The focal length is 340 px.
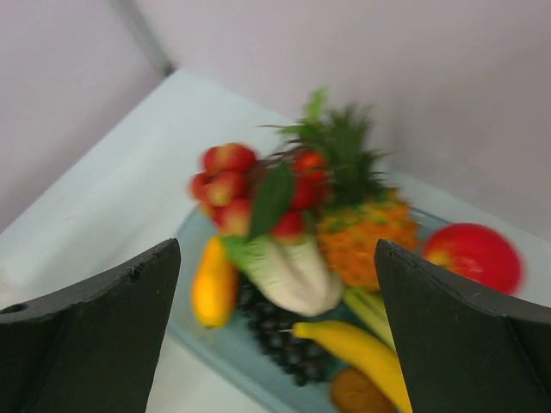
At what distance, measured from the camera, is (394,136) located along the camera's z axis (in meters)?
0.425

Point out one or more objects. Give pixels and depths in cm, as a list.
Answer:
- pineapple (365, 228): 30.8 cm
- apple (474, 253): 27.5 cm

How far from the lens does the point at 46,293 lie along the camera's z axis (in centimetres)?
52.8

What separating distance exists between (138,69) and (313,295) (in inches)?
24.32

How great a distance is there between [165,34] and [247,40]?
249mm

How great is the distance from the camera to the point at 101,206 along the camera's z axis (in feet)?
1.933

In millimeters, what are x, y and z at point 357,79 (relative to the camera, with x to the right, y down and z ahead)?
(90, -149, 388)

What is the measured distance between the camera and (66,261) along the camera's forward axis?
1.804ft

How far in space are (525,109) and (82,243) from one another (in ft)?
2.043

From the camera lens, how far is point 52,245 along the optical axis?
574 mm

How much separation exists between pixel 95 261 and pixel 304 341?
0.368m

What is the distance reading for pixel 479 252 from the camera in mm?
275

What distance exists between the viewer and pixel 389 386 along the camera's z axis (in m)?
0.314

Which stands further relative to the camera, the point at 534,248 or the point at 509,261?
the point at 534,248

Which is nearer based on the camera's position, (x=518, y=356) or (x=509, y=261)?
(x=518, y=356)

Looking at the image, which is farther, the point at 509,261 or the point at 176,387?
the point at 176,387

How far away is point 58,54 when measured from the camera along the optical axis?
1.927 feet

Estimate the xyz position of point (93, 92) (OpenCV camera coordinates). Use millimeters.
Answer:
(-369, -231, 660)
